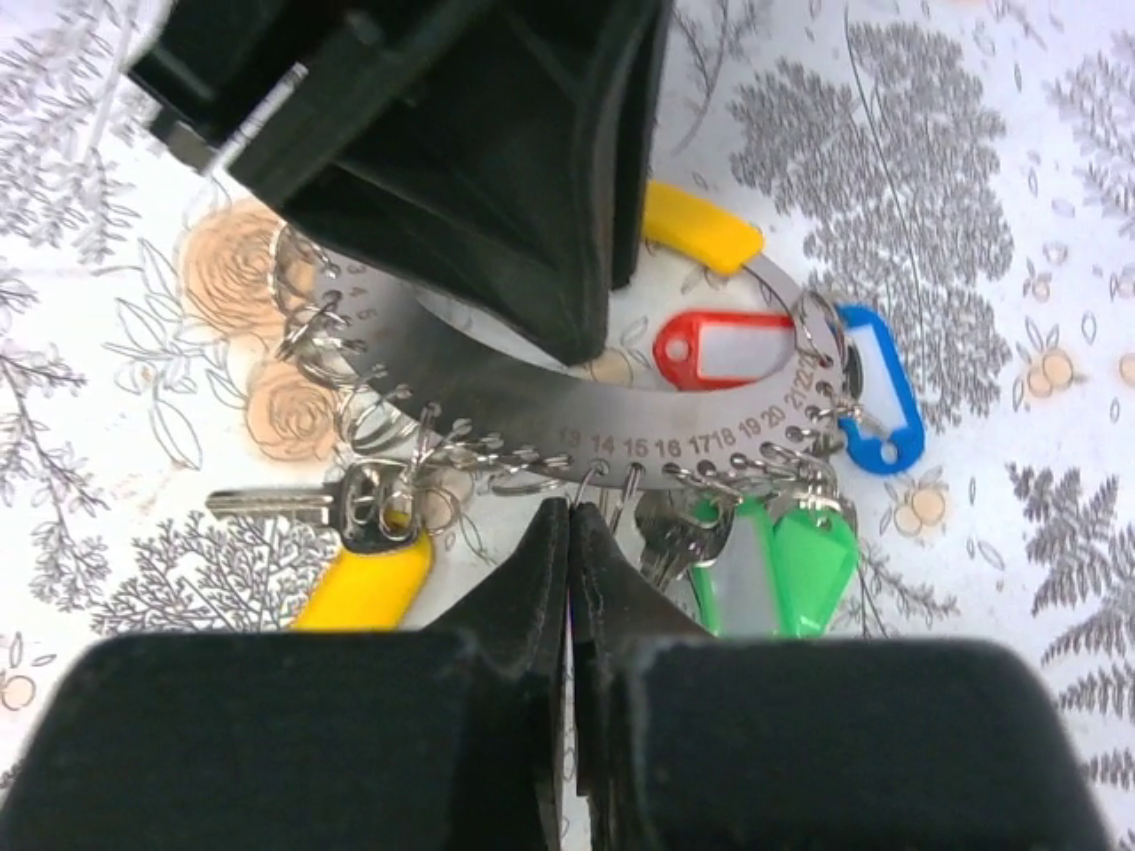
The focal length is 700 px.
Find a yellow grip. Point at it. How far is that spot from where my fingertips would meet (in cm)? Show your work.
Where the fingertips would meet: at (570, 520), depth ≈ 14.9 cm
Yellow grip: at (683, 222), depth ≈ 18.8 cm
Forward = object depth - fingertip depth = 18.8 - 14.9 = 3.9 cm
Right of the fingertips ≈ 3.0 cm
Down from the fingertips ≈ -7.6 cm
Total distance = sqrt(forward^2 + right^2 + down^2) = sqrt(3.9^2 + 3.0^2 + (-7.6)^2) = 9.1 cm
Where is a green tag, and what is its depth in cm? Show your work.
Location: (813, 541)
Edge pixels: (772, 572), (853, 572)
Apparent size = 853 - 772 = 81 px
Physical size ≈ 2.0 cm
Distance = focal length * physical size / apparent size = 700 * 2.0 / 81 = 17.3 cm
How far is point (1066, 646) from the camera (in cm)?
18.5
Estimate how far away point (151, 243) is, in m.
0.181
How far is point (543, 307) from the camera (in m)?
0.150
